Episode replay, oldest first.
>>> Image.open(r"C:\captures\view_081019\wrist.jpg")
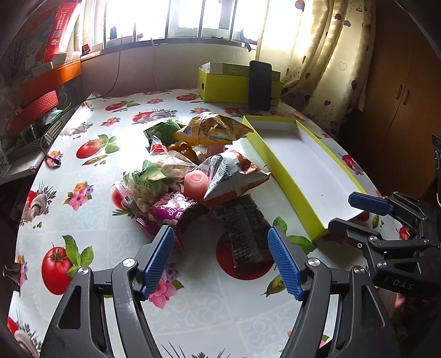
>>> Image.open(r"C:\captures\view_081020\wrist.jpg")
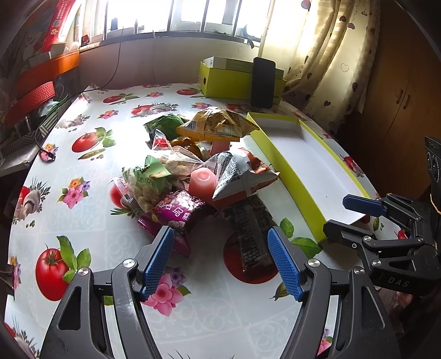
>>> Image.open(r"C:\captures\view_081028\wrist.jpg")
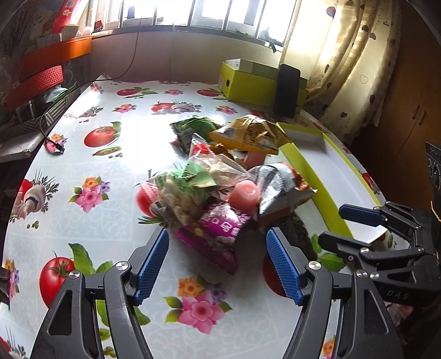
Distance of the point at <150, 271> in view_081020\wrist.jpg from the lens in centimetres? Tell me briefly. The camera is 7.0 cm from the point at <150, 271> in view_081020\wrist.jpg.
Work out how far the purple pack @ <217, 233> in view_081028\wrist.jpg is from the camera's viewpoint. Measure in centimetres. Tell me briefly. About 14.7 cm from the camera.
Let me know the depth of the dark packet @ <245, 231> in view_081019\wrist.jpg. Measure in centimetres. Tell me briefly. It's about 17.6 cm away.
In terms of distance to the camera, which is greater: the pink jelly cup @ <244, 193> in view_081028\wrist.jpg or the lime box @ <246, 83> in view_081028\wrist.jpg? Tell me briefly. Looks like the lime box.
